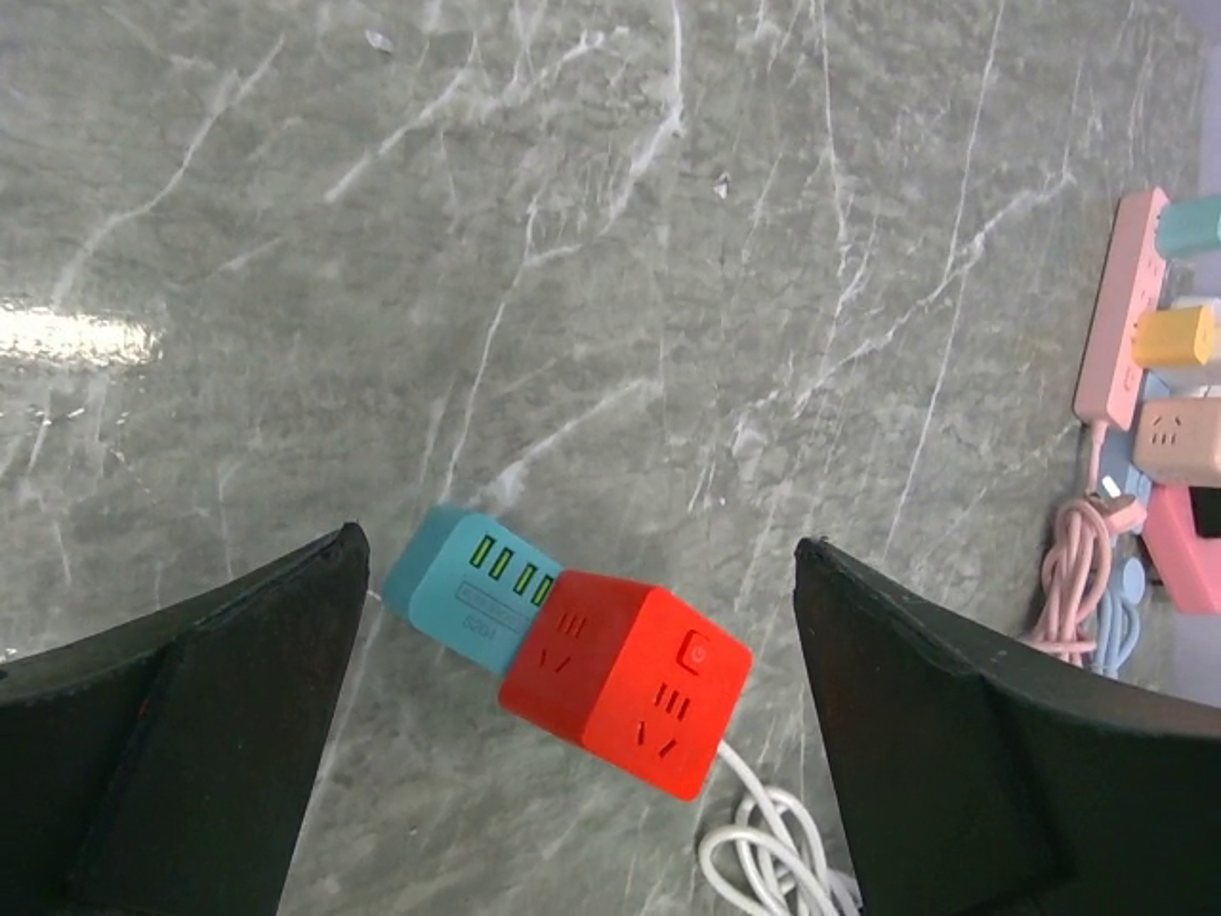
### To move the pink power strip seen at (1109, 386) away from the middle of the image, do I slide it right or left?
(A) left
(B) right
B

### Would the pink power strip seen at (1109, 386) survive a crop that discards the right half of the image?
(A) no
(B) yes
A

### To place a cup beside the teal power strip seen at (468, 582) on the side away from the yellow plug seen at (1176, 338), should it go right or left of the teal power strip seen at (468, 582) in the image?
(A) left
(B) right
A

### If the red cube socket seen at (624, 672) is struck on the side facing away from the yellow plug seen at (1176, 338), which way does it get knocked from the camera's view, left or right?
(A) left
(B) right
B

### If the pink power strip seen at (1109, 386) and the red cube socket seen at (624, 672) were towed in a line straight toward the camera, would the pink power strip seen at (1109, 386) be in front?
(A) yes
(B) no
B

